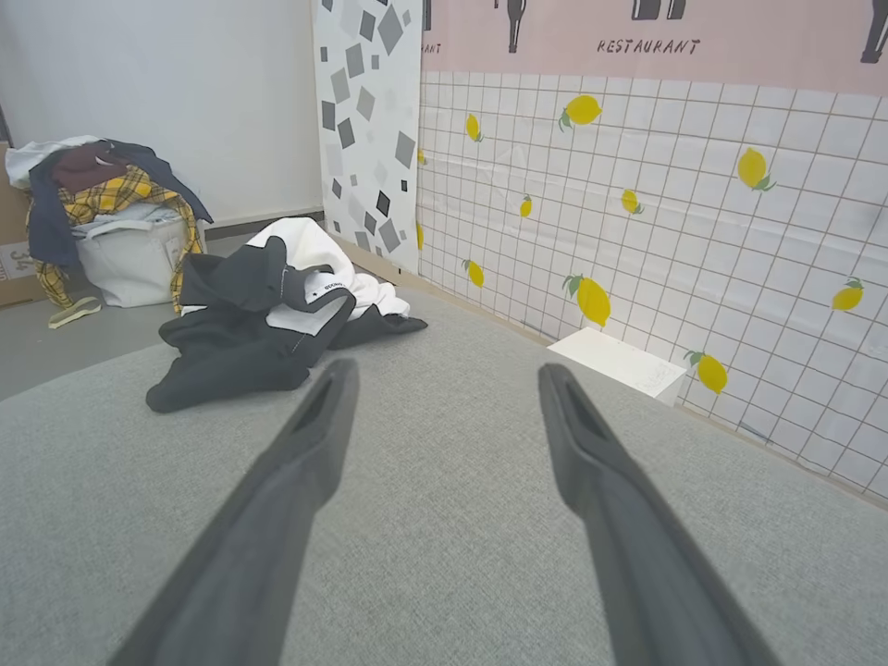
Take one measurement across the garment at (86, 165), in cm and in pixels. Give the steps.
Real size ≈ 15.6 cm
Edges: (53, 178), (115, 155)
Size in pixels = √((115 − 53)² + (178 − 155)²) = 66 px
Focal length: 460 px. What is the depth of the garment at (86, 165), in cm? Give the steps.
Distance = focal length × real size / size in pixels = 460 × 15.6 / 66 = 108.7 cm
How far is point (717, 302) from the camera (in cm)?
73.0
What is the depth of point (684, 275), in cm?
75.6
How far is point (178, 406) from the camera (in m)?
0.348
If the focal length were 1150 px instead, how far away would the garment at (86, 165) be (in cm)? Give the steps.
Distance = focal length × real size / size in pixels = 1150 × 15.6 / 66 = 271.8 cm
